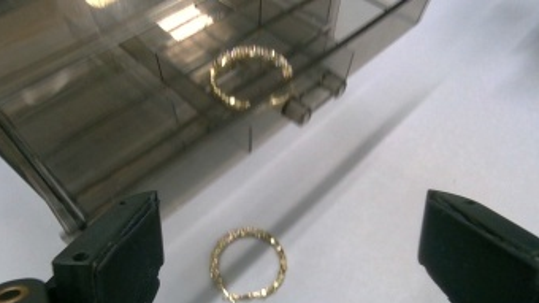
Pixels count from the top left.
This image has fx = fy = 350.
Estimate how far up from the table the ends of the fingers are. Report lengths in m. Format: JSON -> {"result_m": 0.093}
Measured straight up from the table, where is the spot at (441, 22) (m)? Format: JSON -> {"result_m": 0.000}
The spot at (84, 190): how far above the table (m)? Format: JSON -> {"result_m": 0.039}
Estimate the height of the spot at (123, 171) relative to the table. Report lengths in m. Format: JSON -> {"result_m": 0.032}
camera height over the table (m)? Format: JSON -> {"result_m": 0.193}
